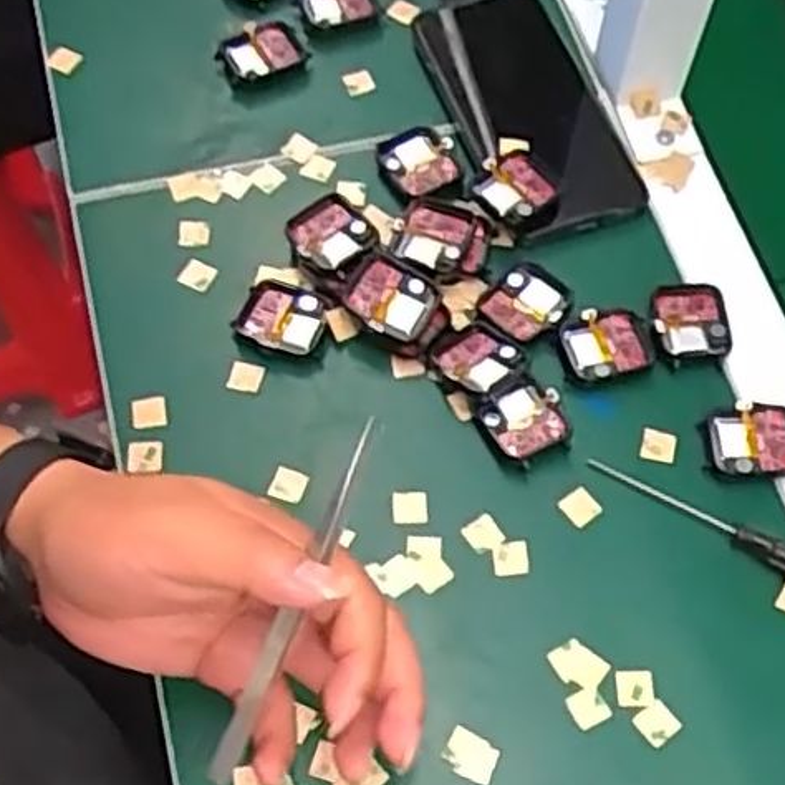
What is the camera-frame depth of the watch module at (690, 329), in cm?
51.6
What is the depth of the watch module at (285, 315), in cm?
51.4
